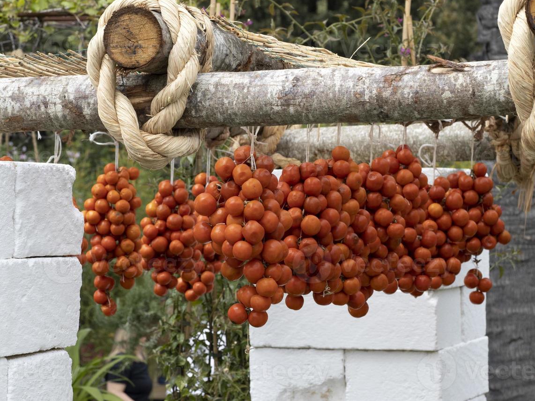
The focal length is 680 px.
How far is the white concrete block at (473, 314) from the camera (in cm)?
311.7
